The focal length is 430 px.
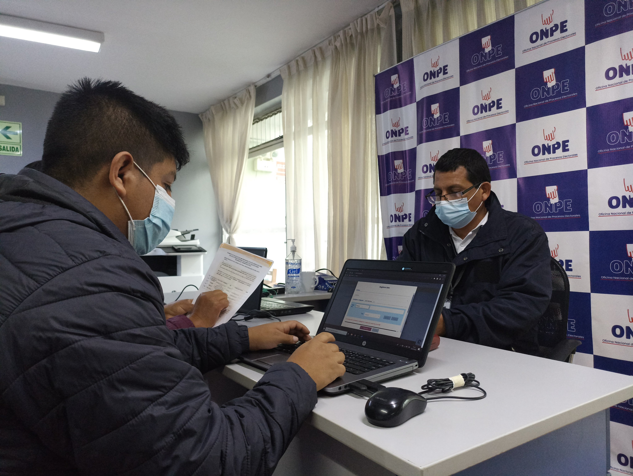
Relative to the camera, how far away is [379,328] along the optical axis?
42.8 inches

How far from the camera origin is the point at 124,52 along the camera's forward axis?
13.6 ft

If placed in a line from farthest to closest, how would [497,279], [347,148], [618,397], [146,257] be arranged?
[146,257] > [347,148] > [497,279] > [618,397]

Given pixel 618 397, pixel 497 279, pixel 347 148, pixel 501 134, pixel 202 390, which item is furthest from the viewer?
pixel 347 148

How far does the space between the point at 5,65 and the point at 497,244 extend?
204 inches

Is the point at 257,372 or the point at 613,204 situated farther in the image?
the point at 613,204

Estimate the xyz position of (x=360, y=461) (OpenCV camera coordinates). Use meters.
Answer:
(0.08, 0.42, 0.80)

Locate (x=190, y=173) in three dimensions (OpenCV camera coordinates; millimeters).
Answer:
(-1824, -937, 6215)

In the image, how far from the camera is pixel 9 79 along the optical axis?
4.93m

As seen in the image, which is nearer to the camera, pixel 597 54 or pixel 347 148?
pixel 597 54

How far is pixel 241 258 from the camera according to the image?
1.53 m

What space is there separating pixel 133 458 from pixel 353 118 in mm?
3368

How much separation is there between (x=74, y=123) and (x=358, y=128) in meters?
2.94

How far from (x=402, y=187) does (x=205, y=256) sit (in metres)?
4.01

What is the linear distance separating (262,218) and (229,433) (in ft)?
16.8

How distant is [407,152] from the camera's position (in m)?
2.98

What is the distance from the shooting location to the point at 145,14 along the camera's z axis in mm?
3451

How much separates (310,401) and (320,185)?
3439mm

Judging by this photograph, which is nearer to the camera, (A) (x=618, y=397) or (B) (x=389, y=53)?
(A) (x=618, y=397)

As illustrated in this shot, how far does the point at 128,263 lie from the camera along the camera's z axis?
26.1 inches

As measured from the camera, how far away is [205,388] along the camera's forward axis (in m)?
0.67

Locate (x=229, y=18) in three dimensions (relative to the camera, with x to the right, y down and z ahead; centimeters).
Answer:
(-72, -181, 355)

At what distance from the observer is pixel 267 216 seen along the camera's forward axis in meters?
5.64
